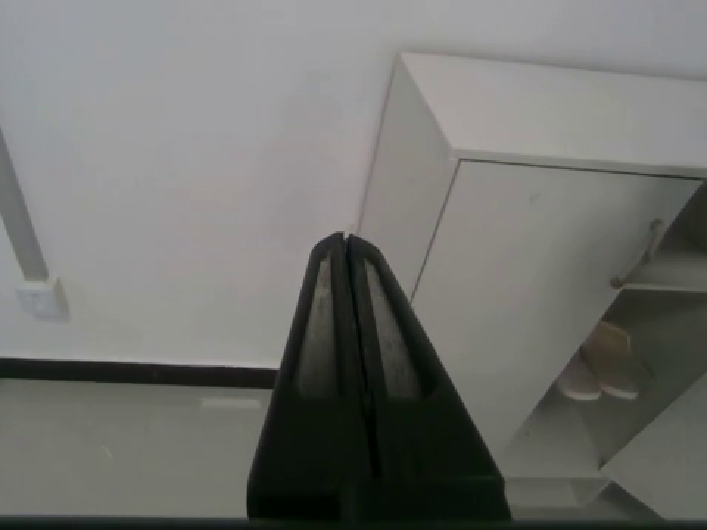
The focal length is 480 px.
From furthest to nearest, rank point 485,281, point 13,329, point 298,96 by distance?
1. point 13,329
2. point 298,96
3. point 485,281

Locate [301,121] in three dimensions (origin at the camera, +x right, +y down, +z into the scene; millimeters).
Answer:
(-67, -179, 600)

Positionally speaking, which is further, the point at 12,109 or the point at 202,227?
the point at 202,227

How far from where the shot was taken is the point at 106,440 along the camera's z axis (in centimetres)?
80.9

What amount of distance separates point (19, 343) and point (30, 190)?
1.124 ft

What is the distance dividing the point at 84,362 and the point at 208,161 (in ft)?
1.607

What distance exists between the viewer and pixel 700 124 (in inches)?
19.35

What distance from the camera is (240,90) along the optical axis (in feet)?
1.858

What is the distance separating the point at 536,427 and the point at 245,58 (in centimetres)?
74.4

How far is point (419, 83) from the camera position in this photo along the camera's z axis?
47.2cm

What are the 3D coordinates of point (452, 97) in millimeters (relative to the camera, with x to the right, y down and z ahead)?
(88, -151, 450)

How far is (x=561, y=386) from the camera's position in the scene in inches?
27.00

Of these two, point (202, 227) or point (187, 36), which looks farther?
point (202, 227)

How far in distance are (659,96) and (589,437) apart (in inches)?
22.46

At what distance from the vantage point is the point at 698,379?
2.133 feet

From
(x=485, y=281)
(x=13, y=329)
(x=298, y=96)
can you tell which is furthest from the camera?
(x=13, y=329)

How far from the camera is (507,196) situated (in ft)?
1.325

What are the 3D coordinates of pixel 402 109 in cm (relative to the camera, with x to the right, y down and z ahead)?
(4.9, -16.1, 51.1)

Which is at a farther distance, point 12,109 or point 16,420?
point 16,420

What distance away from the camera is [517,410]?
0.649 meters

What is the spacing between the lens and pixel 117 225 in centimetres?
66.4

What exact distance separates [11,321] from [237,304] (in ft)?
1.278

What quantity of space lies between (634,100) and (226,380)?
76.0 cm
